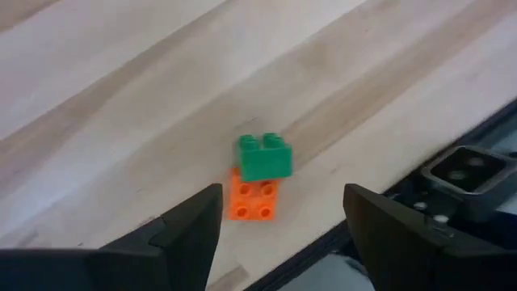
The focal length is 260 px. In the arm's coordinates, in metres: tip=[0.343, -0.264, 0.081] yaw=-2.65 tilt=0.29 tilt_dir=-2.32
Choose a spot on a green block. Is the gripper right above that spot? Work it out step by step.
Green block: pixel (266, 156)
Going straight down, the gripper lands at: (254, 159)
Offset right in the image ≈ 0.009 m
Offset up in the image ≈ 0.001 m
Image right, in the arm's axes = (cos(yaw), sin(yaw)) = (cos(-2.65), sin(-2.65)) = (-0.882, -0.472)
Image up, in the arm's axes = (-sin(yaw), cos(yaw)) = (0.472, -0.882)
Move = offset right × image right + offset up × image up = 0.009 × (-0.882, -0.472) + 0.001 × (0.472, -0.882) = (-0.007, -0.005) m
New position = tip + move = (0.343, -0.264) + (-0.007, -0.005) = (0.336, -0.269) m
Distance to move = √((-0.007)² + (-0.005)²) = 0.009 m
Lined up (within 0.02 m)? 0.009 < 0.02, so yes
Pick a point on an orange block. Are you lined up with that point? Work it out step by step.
Orange block: pixel (254, 195)
Going straight down, the gripper lands at: (254, 159)
Offset right in the image ≈ 0.001 m
Offset up in the image ≈ -0.027 m
Image right, in the arm's axes = (cos(yaw), sin(yaw)) = (cos(-2.65), sin(-2.65)) = (-0.882, -0.472)
Image up, in the arm's axes = (-sin(yaw), cos(yaw)) = (0.472, -0.882)
Move = offset right × image right + offset up × image up = 0.001 × (-0.882, -0.472) + (-0.027) × (0.472, -0.882) = (-0.014, 0.023) m
New position = tip + move = (0.343, -0.264) + (-0.014, 0.023) = (0.329, -0.241) m
Distance to move = √((-0.014)² + 0.023²) = 0.027 m
Lined up (within 0.02 m)? 0.027 ≥ 0.02, so no
